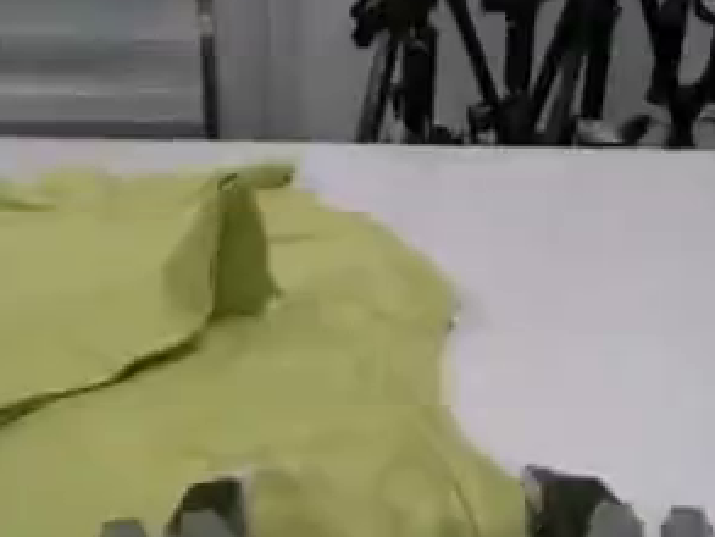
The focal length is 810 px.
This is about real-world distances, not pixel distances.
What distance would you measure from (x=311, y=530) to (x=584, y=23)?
1.06m

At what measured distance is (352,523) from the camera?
0.701 feet

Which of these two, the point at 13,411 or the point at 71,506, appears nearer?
the point at 71,506

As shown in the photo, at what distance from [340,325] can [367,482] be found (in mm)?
100

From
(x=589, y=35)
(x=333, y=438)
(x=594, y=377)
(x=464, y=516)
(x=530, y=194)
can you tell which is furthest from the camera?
(x=589, y=35)

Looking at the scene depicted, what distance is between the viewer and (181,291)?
325mm

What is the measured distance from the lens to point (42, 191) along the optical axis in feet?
1.54

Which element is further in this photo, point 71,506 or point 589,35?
point 589,35

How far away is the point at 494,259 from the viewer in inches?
15.62

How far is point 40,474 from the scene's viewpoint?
9.31 inches

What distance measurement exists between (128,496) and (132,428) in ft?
0.12

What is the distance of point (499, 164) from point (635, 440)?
1.034 feet

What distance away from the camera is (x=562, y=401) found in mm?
279

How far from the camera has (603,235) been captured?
42.7cm

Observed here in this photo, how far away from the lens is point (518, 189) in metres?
0.50

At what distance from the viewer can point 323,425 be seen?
0.844ft

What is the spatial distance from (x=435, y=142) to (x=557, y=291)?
0.77 meters

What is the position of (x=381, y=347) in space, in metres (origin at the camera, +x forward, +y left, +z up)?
(0.306, -0.009, -0.030)

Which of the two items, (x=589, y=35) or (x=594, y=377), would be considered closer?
(x=594, y=377)

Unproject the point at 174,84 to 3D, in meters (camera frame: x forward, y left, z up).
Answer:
(1.081, 0.238, 0.238)

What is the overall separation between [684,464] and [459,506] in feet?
0.26

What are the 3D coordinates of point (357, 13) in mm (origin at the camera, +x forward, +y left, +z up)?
(1272, -1, 389)

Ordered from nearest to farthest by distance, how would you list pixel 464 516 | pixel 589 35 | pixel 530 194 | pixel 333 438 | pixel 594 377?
pixel 464 516
pixel 333 438
pixel 594 377
pixel 530 194
pixel 589 35
